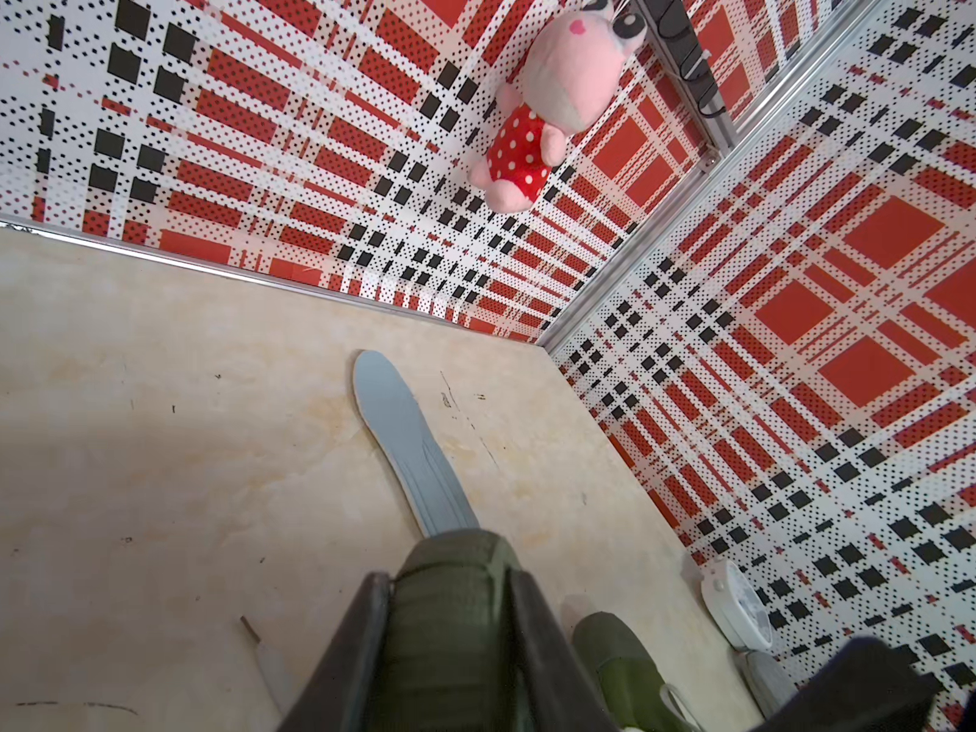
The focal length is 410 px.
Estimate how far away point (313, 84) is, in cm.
39.1
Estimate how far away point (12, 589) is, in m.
0.20
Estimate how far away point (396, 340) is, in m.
0.55
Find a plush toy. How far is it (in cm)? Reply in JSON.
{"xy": [582, 47], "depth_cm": 37.5}
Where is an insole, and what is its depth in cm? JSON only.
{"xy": [387, 405], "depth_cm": 44.9}
